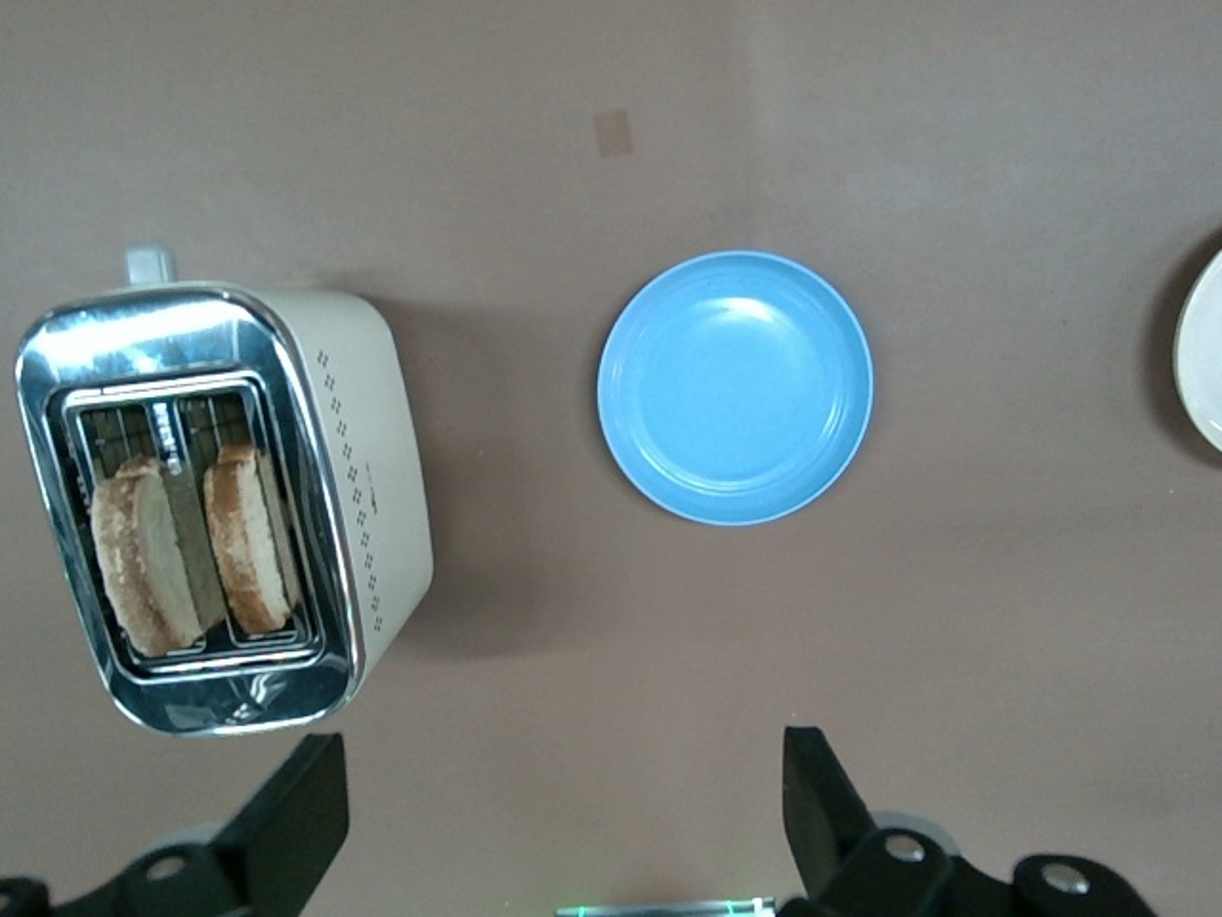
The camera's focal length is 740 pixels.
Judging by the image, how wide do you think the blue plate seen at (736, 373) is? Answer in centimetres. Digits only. 19.9
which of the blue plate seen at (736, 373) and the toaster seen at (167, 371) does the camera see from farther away blue plate
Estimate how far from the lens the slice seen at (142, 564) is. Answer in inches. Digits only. 14.1
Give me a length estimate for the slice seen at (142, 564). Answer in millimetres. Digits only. 98
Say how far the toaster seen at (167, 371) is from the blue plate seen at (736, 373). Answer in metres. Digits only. 0.361
